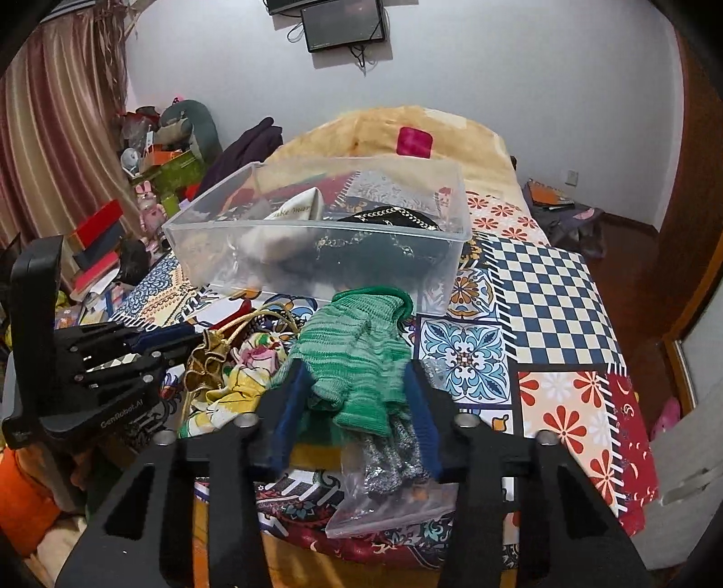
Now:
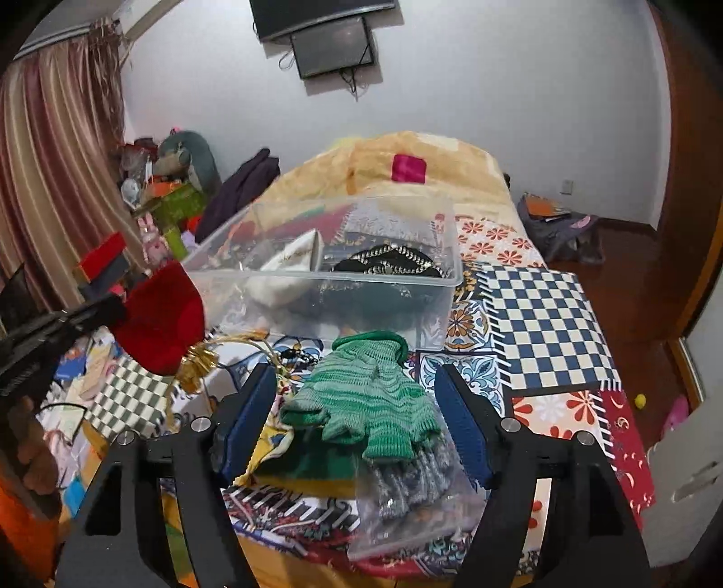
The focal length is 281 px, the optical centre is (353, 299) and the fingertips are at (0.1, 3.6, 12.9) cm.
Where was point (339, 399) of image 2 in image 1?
[320, 362]
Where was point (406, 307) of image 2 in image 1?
[407, 269]
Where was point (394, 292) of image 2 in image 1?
[396, 251]
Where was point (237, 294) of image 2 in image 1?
[230, 251]
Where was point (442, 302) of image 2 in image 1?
[446, 267]
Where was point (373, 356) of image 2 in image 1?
[367, 311]
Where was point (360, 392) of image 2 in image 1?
[341, 352]
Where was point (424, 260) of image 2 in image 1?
[429, 224]
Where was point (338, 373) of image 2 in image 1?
[322, 333]
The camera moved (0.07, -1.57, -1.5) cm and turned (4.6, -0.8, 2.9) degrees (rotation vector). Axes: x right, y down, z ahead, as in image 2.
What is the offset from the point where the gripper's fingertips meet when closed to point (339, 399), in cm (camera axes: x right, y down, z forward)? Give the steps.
Match in image 1: (320, 362)
Lens distortion: too large to triangulate
Depth by eye ≈ 13.6 cm
Right of the camera ≈ -0.7 cm
Down from the camera ≈ 5.0 cm
From the fingertips = (right, down, depth) - fingertips = (-0.7, 5.0, 13.6) - (0.1, 3.6, 12.9) = (-0.8, 1.4, 0.7) cm
Would the fingertips close on that exact spot? maybe
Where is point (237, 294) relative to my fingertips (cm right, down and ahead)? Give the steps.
Match in image 1: (230, 251)
Lens distortion: too large to triangulate
Depth by eye ≈ 23.1 cm
Right of the camera ≈ -10.1 cm
Down from the camera ≈ -0.5 cm
From the fingertips = (right, down, depth) - fingertips = (-10.1, -0.5, 23.1) - (0.1, 3.6, 12.9) = (-10.2, -4.1, 10.2) cm
Would the fingertips close on that exact spot? no
